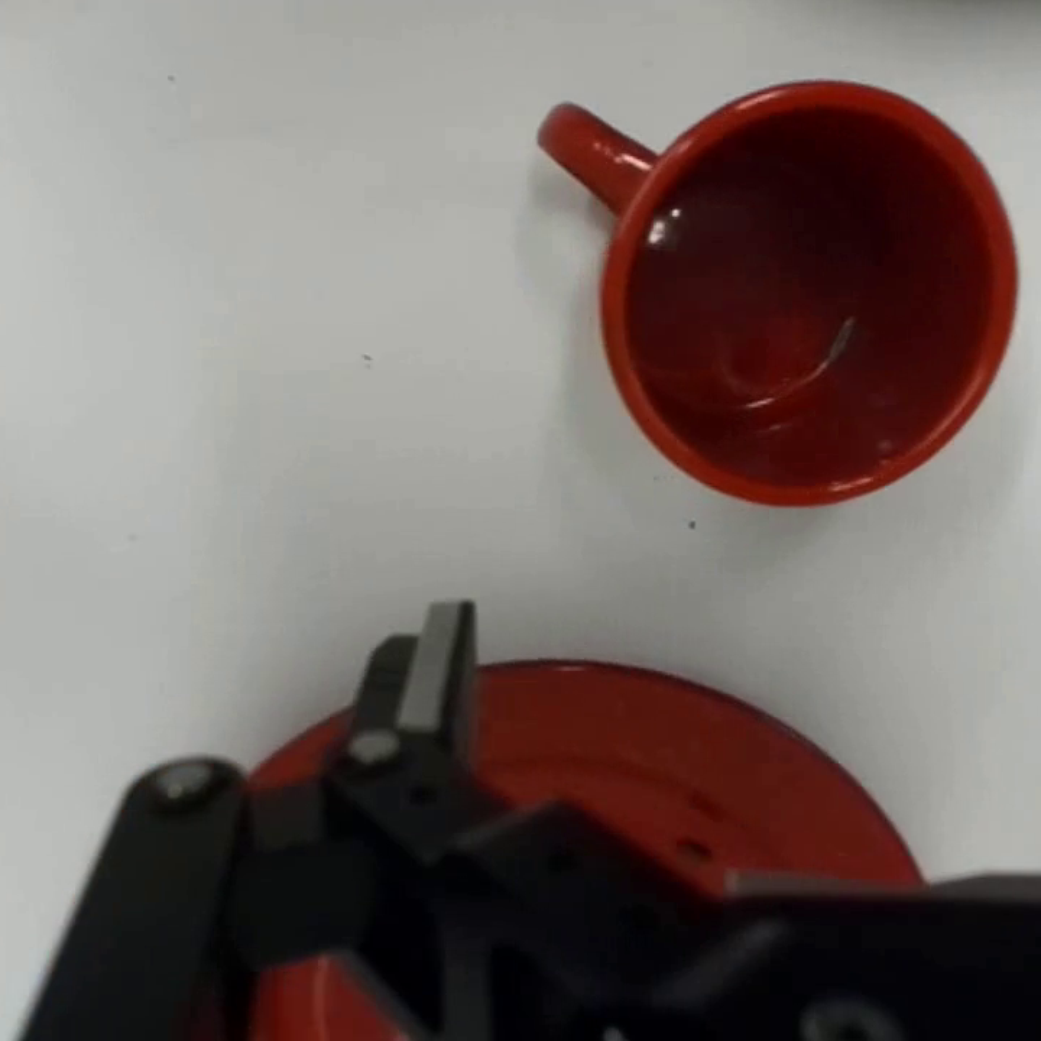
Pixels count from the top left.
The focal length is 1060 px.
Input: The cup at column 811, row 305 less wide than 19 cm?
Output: Yes.
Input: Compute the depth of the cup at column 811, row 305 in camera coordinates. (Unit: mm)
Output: 306 mm.
